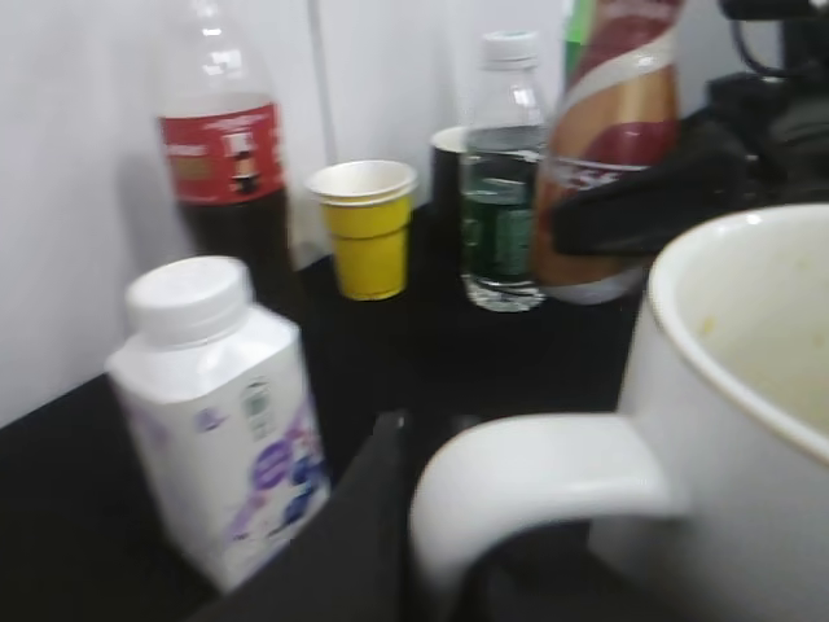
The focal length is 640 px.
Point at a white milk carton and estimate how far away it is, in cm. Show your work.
Pixel: (220, 415)
Endpoints: (137, 450), (309, 385)
Size in the image = sqrt((309 - 137)**2 + (450 - 385)**2) = 184 px
True size ~ 7.0 cm
Distance = focal length * true size / size in the image = 640 * 7.0 / 184 = 24.3 cm
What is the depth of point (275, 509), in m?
0.258
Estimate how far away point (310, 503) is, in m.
0.273
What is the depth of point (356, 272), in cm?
45.1
